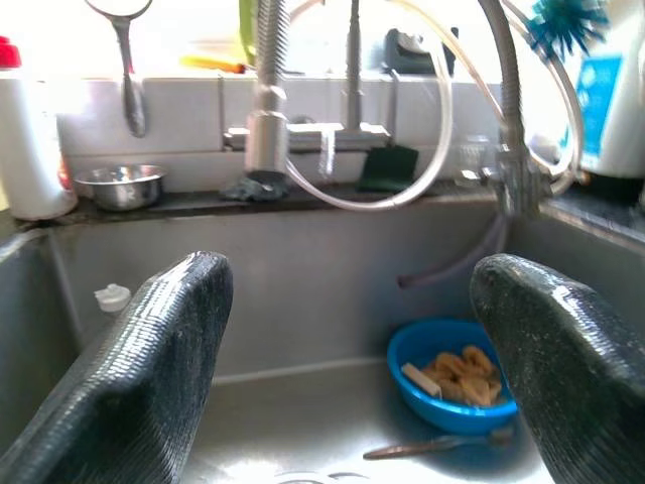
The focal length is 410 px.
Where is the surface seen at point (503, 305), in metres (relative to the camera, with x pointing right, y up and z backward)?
(0.038, -0.014, -0.086)

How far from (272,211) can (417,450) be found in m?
0.297

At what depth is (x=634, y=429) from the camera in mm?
53

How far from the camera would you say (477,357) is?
498mm

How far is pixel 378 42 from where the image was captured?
514 mm

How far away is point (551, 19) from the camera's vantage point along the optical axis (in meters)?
0.313

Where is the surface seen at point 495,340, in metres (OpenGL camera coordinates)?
(0.038, -0.023, -0.090)

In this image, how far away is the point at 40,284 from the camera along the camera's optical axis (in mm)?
366

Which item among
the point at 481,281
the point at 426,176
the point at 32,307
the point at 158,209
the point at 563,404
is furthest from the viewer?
the point at 426,176

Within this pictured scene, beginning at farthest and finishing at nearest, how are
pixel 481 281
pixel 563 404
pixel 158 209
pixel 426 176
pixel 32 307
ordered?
pixel 426 176
pixel 158 209
pixel 32 307
pixel 481 281
pixel 563 404

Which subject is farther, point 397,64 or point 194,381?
point 397,64

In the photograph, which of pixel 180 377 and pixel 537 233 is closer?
pixel 180 377

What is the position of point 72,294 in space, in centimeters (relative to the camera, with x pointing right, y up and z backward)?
(-26.3, -5.8, -41.0)

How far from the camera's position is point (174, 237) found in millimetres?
420

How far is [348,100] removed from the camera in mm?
434

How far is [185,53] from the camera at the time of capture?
0.470 meters

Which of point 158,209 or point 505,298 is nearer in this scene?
point 505,298

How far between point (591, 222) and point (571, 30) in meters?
0.182

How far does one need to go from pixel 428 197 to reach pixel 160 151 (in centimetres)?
31.4

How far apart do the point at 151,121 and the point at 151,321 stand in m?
0.437

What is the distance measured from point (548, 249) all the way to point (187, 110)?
42.9 cm

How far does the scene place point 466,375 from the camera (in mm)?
484

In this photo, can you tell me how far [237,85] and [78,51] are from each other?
0.169 meters
